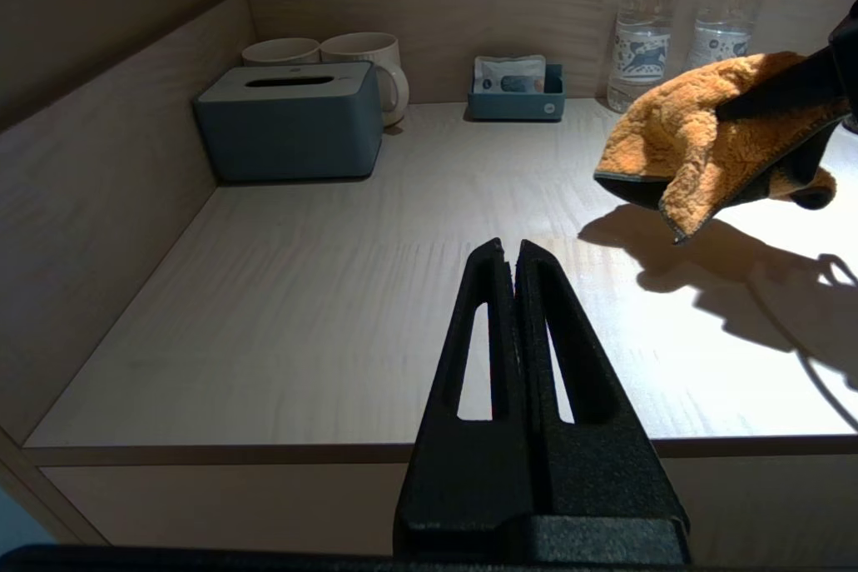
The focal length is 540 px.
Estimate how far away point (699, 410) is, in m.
0.320
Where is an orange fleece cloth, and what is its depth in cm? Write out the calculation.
Location: (691, 162)
Endpoints: (702, 66), (736, 203)
Span in pixels = √((736 - 702)² + (203 - 66)²) = 141 px
Real span ≈ 9.9 cm
Depth = focal length × real span / span in pixels = 540 × 9.9 / 141 = 37.9 cm
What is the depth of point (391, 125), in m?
0.658
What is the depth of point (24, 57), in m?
0.345
